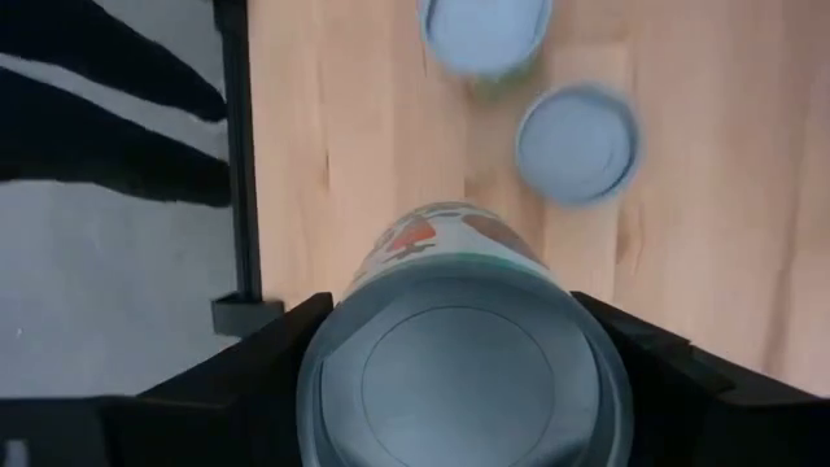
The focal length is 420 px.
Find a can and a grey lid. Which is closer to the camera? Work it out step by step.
Can: at (462, 371), depth: about 8.4 cm
Grey lid: at (577, 138), depth: about 22.6 cm
Depths: 8.4 < 22.6
Closer: can
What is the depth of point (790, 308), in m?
0.239
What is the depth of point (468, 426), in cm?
8.6
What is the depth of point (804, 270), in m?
0.235
